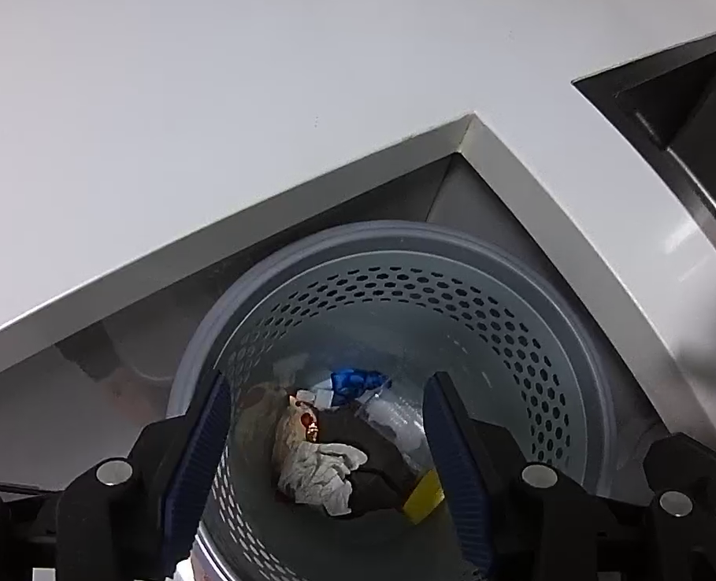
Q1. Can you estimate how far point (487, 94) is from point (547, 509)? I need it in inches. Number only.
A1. 10.2

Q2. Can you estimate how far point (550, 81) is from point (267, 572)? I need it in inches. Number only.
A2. 14.3

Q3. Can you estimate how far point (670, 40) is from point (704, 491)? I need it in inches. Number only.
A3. 18.3

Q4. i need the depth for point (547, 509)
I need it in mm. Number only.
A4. 71

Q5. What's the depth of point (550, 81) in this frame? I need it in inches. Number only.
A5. 11.4

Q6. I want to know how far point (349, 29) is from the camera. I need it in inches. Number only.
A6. 11.2

